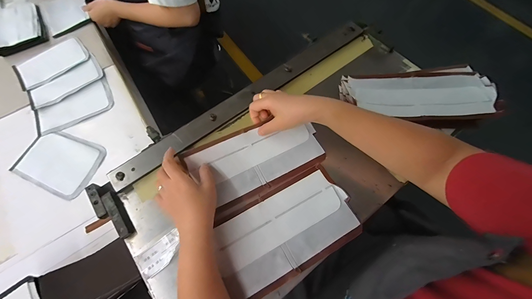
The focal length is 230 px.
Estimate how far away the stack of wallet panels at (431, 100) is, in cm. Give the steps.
Edges: (339, 98), (495, 84)
True span: about 28.2 cm
Span in the image = sqrt((495 - 339)^2 + (98 - 84)^2) = 157 px
Depth = focal length * true span / span in the image = 230 * 28.2 / 157 = 41.3 cm
